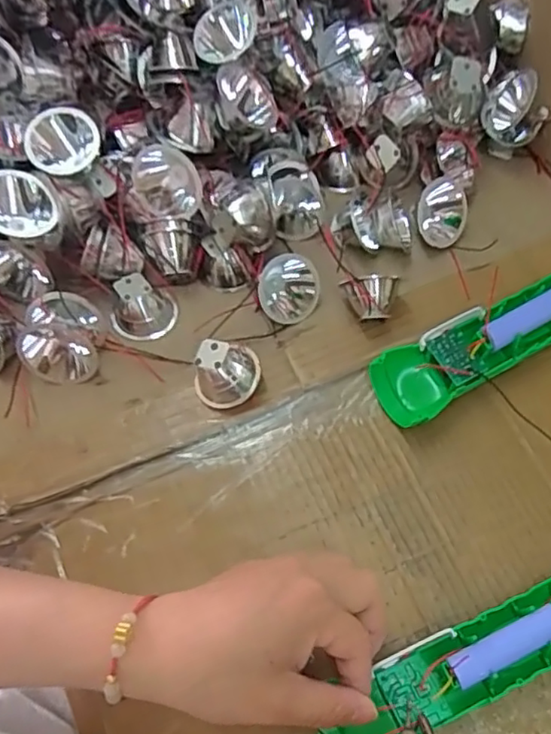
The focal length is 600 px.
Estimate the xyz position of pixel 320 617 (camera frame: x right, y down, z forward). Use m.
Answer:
(0.019, 0.108, 0.243)

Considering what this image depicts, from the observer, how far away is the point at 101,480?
0.373m

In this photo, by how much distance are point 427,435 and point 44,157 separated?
0.919ft

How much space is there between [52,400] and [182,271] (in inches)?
4.59

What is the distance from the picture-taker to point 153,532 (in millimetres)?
361

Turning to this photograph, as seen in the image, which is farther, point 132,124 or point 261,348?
point 132,124

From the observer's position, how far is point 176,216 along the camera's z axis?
427mm

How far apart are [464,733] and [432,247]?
0.314 meters

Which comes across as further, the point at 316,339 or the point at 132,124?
the point at 132,124

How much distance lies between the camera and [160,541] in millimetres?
358

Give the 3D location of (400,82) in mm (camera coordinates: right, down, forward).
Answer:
(85, -175, 423)

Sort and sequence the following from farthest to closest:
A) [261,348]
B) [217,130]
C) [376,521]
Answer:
[217,130]
[261,348]
[376,521]

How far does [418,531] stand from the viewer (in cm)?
33.8

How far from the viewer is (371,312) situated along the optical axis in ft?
1.301

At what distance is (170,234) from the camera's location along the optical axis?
0.420m

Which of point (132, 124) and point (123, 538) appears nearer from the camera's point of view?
point (123, 538)

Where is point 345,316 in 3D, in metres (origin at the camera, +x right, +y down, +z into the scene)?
(0.050, -0.030, 0.420)

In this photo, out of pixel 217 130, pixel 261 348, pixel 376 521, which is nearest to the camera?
pixel 376 521

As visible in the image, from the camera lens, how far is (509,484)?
341mm

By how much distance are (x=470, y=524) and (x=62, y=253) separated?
0.304 meters

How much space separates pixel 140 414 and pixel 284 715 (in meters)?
0.206

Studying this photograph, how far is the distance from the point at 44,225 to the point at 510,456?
1.035 feet

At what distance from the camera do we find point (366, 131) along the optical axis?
1.468 feet
